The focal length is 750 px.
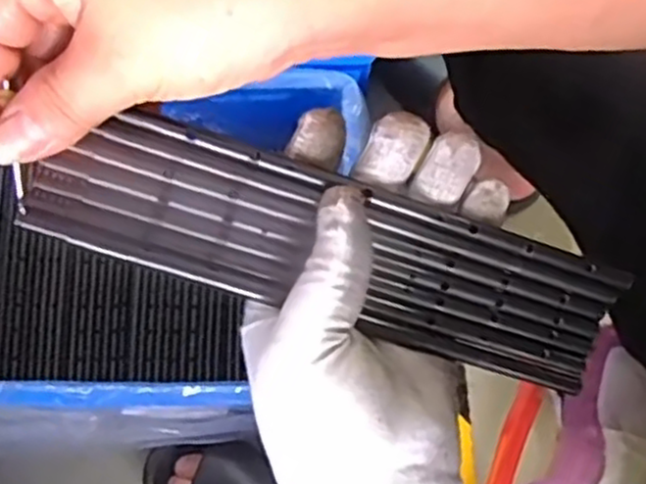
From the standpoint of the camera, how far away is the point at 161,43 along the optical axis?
0.224m

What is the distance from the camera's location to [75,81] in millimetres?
236

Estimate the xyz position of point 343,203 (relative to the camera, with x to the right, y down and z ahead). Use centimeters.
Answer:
(0.7, -1.4, 26.3)

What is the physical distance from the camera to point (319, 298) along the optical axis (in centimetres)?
25.3

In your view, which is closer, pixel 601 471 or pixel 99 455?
pixel 601 471

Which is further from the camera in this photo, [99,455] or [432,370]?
[99,455]

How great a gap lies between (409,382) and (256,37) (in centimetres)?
13.3

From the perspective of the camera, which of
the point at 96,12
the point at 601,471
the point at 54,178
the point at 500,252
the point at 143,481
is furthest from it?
the point at 143,481

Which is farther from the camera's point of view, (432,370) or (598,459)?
(598,459)

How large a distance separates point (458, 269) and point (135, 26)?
149mm

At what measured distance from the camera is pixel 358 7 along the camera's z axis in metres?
0.234

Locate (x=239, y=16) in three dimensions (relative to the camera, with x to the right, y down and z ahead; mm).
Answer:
(-25, -68, 224)

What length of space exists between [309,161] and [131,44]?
0.270ft

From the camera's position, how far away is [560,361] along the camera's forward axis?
0.998 feet

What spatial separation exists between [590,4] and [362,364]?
15.3cm

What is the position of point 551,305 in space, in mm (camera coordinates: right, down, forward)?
(92, 25, 301)

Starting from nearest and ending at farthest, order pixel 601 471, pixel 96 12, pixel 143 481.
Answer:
pixel 96 12
pixel 601 471
pixel 143 481

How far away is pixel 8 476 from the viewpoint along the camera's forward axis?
71.5cm

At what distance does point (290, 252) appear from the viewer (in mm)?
279

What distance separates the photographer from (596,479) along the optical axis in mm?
502

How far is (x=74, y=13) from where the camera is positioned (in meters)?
0.234

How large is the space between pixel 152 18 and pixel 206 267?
0.295ft

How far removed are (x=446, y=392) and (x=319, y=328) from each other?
6.2cm
